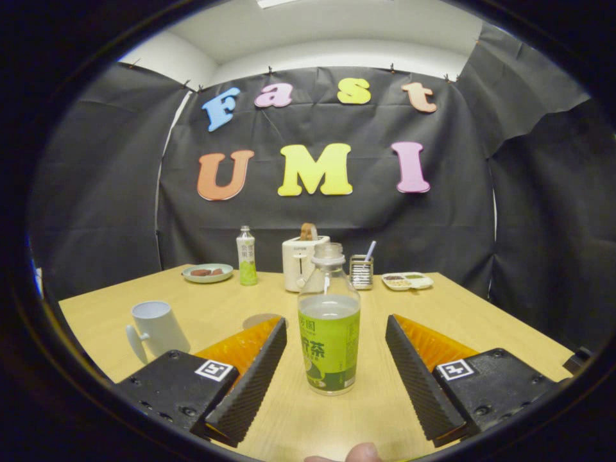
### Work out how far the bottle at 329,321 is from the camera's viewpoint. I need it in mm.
151 millimeters

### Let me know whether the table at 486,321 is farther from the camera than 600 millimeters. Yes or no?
no

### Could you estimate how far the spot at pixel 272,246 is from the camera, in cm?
88.1 centimeters

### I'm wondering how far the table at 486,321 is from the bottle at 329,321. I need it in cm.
36.4 centimeters

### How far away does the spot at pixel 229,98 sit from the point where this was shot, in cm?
93.7 centimeters

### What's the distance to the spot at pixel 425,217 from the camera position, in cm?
76.8 centimeters

